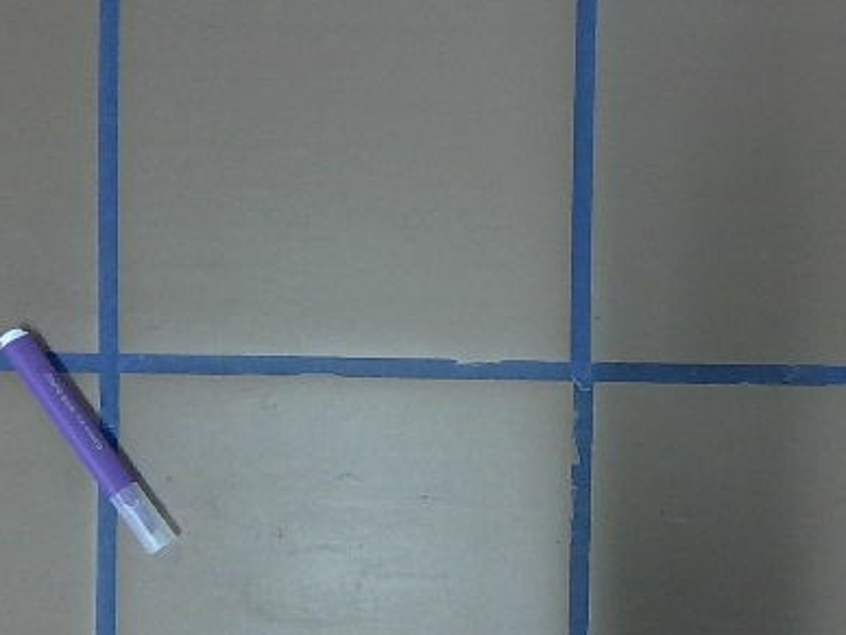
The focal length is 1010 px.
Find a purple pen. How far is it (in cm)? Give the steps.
Location: (53, 391)
Endpoints: (10, 329), (164, 544)
Span in the image = sqrt((164 - 10)^2 + (544 - 329)^2) = 264 px
Real span ≈ 13.4 cm
Depth = focal length * real span / span in the image = 1010 * 13.4 / 264 = 51.3 cm
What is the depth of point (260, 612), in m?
0.519
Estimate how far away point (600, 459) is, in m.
0.512
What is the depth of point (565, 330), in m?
0.511
